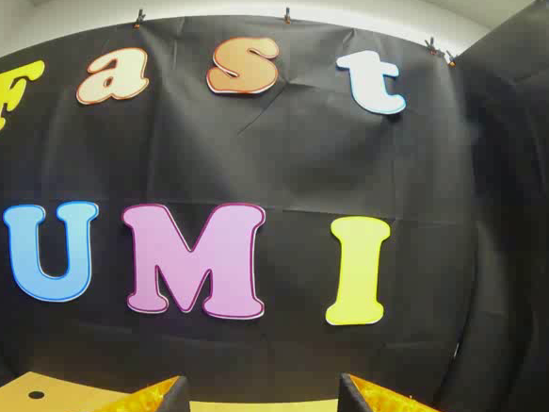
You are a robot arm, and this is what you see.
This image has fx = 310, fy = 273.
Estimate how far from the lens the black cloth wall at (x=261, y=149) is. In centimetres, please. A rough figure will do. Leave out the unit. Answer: 77
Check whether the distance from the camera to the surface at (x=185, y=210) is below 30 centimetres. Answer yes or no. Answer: no
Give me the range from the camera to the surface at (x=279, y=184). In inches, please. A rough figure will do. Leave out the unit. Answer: 30
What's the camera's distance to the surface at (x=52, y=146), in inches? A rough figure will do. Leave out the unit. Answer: 27
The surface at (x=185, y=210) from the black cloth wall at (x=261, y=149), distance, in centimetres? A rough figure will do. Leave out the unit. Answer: 26
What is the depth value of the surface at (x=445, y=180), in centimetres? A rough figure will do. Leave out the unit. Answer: 84
